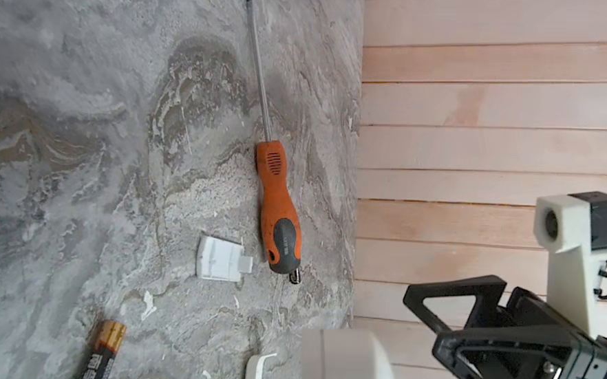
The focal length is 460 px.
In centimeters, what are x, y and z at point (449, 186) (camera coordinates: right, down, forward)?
(25.0, -0.2, 76.6)

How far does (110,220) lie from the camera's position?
0.734 ft

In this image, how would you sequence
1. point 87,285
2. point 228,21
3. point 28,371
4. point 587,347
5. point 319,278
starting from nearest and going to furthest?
1. point 28,371
2. point 87,285
3. point 587,347
4. point 228,21
5. point 319,278

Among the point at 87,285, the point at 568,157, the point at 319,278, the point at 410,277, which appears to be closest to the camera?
the point at 87,285

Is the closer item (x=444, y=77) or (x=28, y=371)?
(x=28, y=371)

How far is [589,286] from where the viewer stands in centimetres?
27.9

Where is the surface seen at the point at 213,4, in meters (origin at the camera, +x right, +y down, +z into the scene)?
(-0.054, -0.106, 0.305)

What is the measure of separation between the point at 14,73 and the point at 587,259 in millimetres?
311

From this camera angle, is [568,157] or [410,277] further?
[410,277]

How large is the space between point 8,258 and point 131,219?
66 mm

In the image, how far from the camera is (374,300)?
0.816 m

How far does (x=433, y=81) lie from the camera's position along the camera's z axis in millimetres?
762

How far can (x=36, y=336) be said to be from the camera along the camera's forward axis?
187 mm

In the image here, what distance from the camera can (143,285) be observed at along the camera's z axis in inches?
9.72

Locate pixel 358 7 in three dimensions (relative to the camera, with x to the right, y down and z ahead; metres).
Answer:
(0.085, -0.243, 0.688)

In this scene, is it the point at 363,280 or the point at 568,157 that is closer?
the point at 568,157

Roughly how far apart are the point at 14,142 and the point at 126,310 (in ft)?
0.299

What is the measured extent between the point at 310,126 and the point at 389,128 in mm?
329

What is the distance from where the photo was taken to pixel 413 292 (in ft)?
1.100

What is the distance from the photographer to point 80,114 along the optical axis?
0.207 m

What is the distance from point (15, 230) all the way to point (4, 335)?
0.035 m

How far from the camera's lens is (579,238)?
27.6 centimetres

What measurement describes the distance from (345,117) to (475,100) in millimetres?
253
